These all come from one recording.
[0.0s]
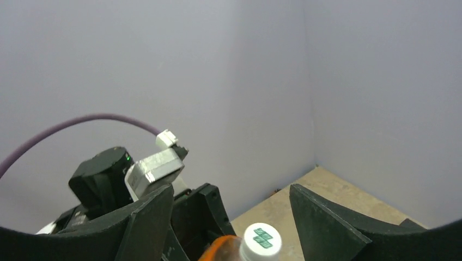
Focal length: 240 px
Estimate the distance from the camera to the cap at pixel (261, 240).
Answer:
0.179m
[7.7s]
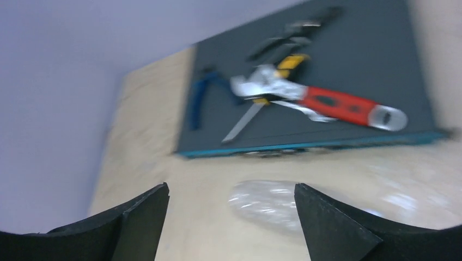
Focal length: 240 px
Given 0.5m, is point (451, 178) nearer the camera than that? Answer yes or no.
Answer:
Yes
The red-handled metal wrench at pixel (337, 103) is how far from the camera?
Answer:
0.322m
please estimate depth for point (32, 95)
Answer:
0.622m
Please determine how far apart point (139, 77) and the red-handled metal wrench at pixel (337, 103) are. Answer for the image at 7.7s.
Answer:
0.645m
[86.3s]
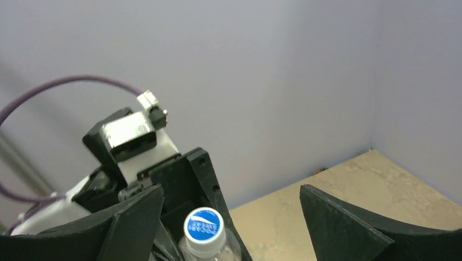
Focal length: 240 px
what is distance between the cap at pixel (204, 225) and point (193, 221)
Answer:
0.009m
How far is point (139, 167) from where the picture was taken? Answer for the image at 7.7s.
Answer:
0.617m
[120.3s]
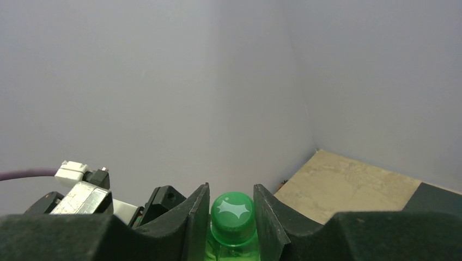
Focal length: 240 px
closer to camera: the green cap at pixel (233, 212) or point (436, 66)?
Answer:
The green cap at pixel (233, 212)
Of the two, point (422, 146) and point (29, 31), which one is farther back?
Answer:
Point (422, 146)
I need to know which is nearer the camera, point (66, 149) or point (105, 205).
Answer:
Point (105, 205)
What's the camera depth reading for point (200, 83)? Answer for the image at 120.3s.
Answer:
0.639m
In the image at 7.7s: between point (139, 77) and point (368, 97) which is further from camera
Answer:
Point (139, 77)
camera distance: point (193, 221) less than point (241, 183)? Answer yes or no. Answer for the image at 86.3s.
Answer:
Yes
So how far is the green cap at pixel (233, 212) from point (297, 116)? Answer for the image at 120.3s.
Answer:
0.790m
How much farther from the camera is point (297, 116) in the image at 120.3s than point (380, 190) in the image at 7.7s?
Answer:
0.562m
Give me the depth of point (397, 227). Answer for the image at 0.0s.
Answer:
0.076m
